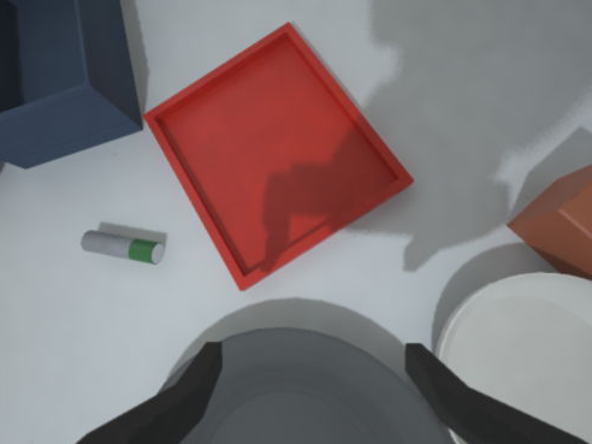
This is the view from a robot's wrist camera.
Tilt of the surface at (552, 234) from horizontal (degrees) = 90
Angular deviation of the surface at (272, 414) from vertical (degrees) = 90
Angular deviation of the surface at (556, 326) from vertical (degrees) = 90
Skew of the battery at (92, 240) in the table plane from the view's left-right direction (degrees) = 10
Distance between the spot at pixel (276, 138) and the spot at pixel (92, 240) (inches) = 5
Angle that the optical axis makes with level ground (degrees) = 78
